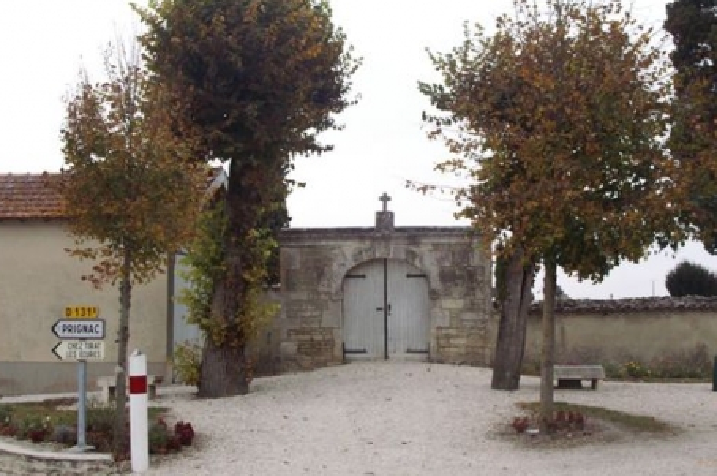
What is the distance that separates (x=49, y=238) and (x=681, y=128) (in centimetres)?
1301

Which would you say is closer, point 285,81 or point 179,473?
point 179,473

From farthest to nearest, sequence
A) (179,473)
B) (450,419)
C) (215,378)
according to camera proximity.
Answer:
(215,378)
(450,419)
(179,473)

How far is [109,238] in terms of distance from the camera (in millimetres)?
12927

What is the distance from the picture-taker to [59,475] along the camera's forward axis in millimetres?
12252

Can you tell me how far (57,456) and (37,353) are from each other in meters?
8.45

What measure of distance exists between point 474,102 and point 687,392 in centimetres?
723

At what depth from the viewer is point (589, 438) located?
42.4 feet

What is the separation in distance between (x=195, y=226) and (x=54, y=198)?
8224mm

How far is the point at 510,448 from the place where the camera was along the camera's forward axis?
12735 mm

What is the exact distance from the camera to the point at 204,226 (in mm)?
17550

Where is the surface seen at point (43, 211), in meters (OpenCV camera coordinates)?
(-6.38, -0.55, 20.43)

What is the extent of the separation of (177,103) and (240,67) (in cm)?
170

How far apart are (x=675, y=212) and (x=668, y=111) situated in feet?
4.56

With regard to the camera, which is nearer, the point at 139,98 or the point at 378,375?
the point at 139,98

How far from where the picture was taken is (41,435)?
44.1ft

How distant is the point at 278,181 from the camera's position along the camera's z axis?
17.5 meters

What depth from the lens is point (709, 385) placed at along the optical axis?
63.6ft

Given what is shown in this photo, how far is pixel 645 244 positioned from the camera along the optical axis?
12.6 m

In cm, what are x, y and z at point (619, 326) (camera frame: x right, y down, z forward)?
(568, 192, 2188)

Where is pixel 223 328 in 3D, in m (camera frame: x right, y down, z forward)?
(-2.26, 1.50, 16.92)

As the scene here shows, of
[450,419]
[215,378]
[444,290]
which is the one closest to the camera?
[450,419]

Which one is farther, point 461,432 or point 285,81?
point 285,81
